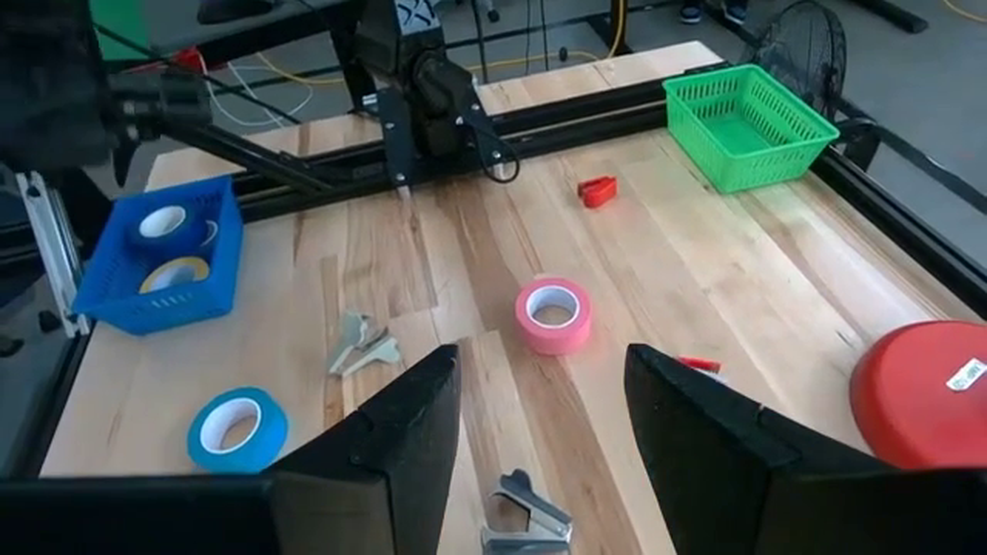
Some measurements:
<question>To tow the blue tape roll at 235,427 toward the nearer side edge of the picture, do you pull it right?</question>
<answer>No.</answer>
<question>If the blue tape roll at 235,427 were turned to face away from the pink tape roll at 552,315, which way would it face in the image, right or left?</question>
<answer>Left.</answer>
